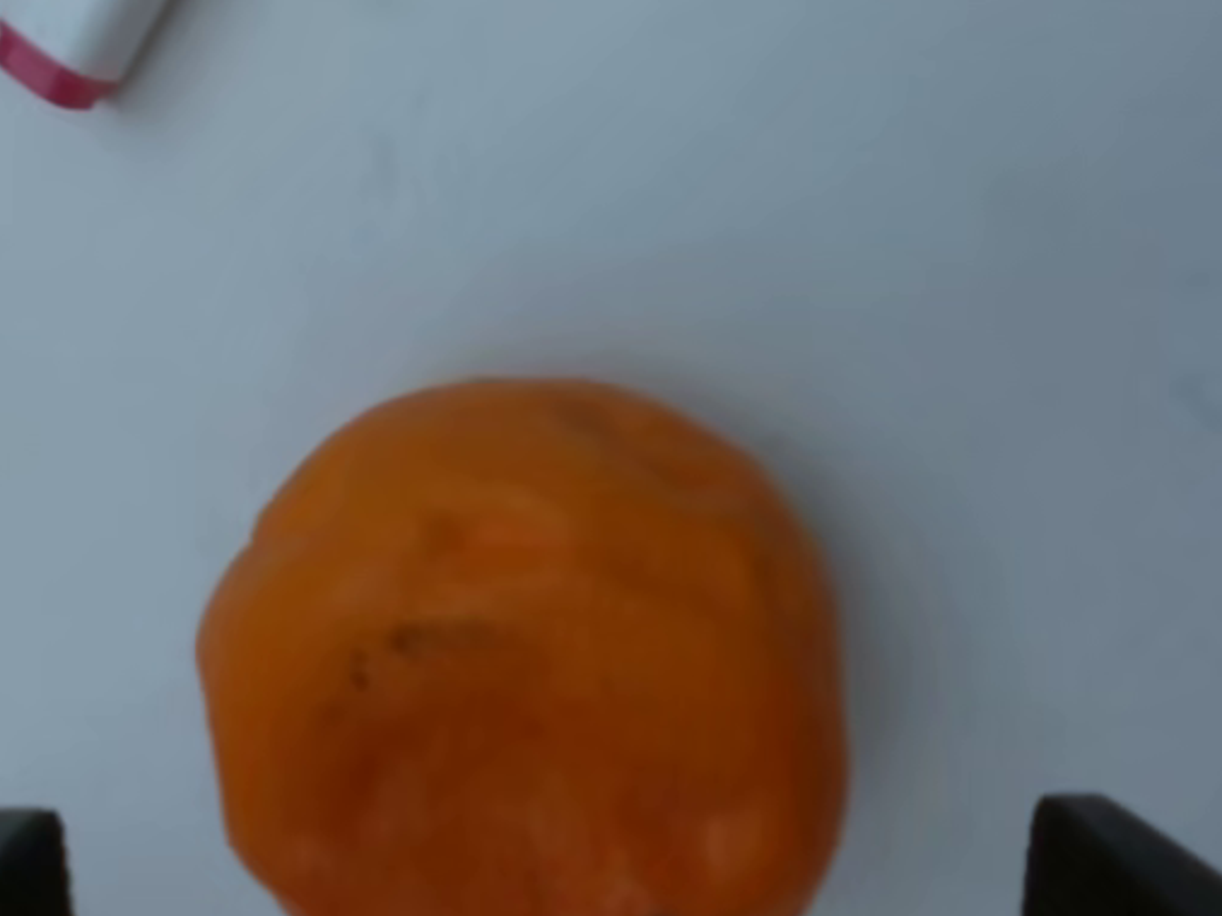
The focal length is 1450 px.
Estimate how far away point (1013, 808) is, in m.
0.195
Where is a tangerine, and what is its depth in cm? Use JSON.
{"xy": [529, 705], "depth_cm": 14.3}
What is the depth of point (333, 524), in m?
0.153
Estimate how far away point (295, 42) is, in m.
0.180
